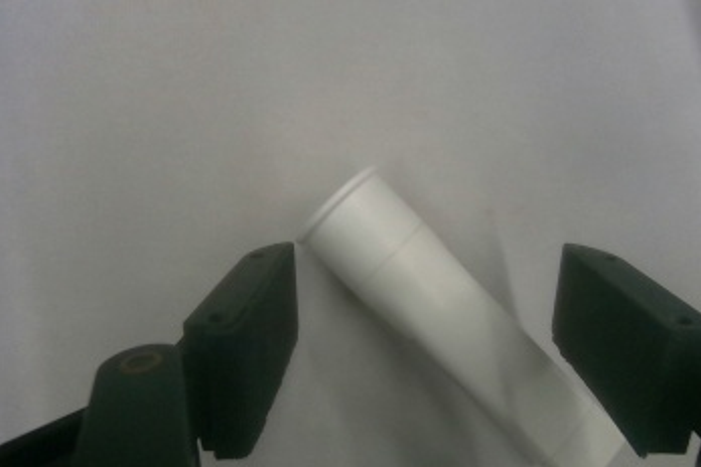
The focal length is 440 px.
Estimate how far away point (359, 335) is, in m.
0.12
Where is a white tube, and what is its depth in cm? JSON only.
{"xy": [367, 236], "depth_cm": 9.5}
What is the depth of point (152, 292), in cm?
11.3
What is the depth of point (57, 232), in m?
0.11
